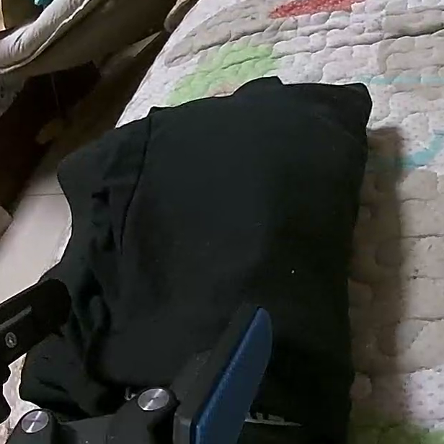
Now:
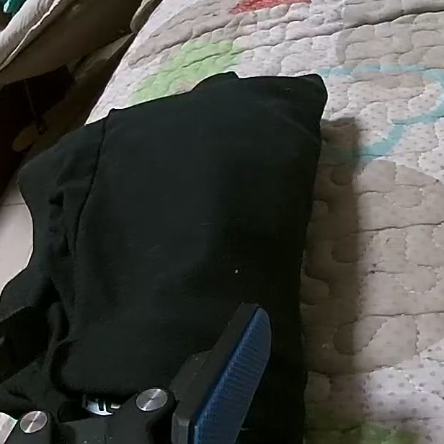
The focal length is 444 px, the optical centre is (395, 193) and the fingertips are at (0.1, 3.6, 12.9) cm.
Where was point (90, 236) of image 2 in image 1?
[137, 231]
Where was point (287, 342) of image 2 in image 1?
[334, 343]
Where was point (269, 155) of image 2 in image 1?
[317, 160]
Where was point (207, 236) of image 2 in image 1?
[260, 236]
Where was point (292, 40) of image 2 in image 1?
[332, 48]
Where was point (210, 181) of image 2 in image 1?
[263, 184]
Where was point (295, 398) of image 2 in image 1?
[341, 396]
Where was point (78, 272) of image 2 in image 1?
[123, 266]
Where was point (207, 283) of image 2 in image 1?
[259, 283]
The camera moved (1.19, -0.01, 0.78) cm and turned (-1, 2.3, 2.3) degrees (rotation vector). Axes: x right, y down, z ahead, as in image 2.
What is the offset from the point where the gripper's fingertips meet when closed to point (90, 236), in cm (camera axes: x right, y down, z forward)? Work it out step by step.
Match in image 1: (137, 231)
Lens distortion: too large to triangulate
Depth by eye ≈ 15.1 cm
Right of the camera ≈ -12.6 cm
Down from the camera ≈ 1.8 cm
From the fingertips = (right, down, depth) − fingertips = (-12.6, 1.8, 15.1) − (0.1, 3.6, 12.9) = (-12.7, -1.8, 2.2) cm
Between the fingers? no
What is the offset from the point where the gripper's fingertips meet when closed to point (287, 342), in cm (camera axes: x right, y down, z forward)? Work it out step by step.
Match in image 1: (334, 343)
Lens distortion: too large to triangulate
Depth by eye ≈ 14.1 cm
Right of the camera ≈ -3.6 cm
Down from the camera ≈ 5.0 cm
From the fingertips = (right, down, depth) − fingertips = (-3.6, 5.0, 14.1) − (0.1, 3.6, 12.9) = (-3.7, 1.4, 1.2) cm
Between the fingers? maybe
